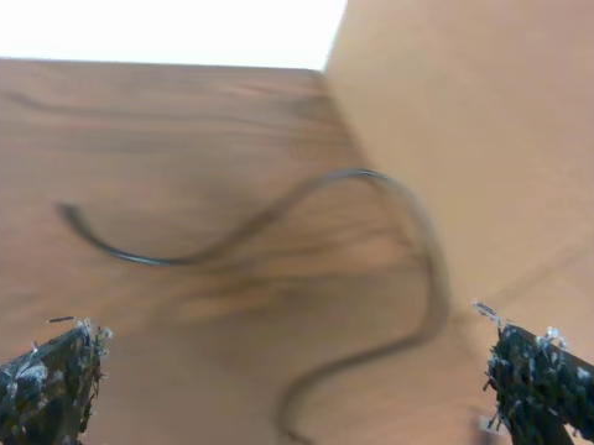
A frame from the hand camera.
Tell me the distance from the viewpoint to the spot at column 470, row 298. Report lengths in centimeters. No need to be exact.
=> The spot at column 470, row 298 sits about 41 cm away.
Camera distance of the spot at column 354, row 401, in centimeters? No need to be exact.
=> Approximately 33 cm.
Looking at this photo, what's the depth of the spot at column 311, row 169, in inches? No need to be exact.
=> Approximately 19 in.
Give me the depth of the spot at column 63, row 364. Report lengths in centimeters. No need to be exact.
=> Approximately 8 cm.
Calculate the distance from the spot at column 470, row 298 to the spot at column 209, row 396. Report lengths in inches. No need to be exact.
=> Roughly 11 in in a straight line.
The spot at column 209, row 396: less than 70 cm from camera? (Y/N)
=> Y
